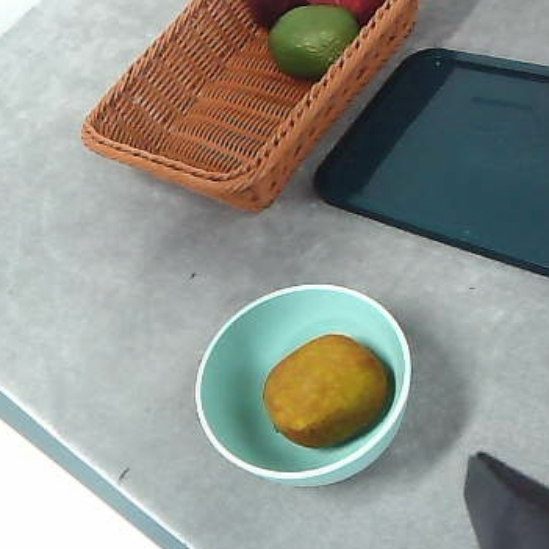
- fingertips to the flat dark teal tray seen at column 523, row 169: 42 centimeters
